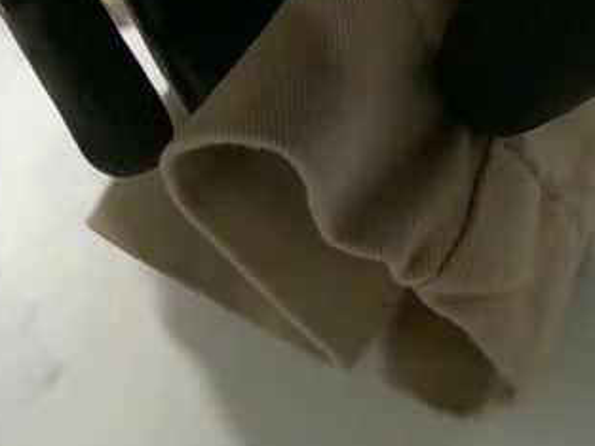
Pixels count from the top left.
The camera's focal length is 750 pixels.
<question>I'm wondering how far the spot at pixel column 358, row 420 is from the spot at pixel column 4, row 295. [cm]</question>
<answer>Roughly 11.5 cm in a straight line.</answer>
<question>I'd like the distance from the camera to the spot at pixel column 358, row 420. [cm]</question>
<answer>Its depth is about 14.6 cm.</answer>
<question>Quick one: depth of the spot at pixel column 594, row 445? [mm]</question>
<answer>125 mm.</answer>
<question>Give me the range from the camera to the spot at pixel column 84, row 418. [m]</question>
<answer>0.174 m from the camera.</answer>
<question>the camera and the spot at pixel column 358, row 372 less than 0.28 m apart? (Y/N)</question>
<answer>Y</answer>
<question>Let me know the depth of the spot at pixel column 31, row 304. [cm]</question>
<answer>About 20.4 cm.</answer>
